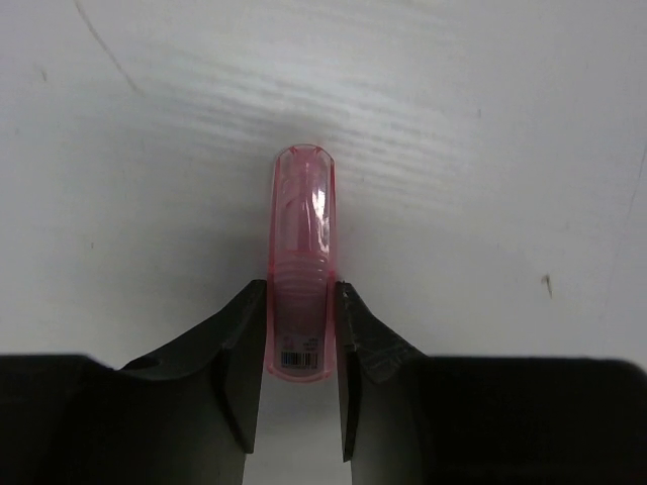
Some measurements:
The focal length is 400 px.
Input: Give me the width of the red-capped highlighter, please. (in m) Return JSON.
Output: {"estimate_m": 0.023}
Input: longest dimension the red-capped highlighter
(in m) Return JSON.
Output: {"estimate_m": 0.083}
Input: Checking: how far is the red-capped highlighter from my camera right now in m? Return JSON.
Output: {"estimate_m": 0.138}
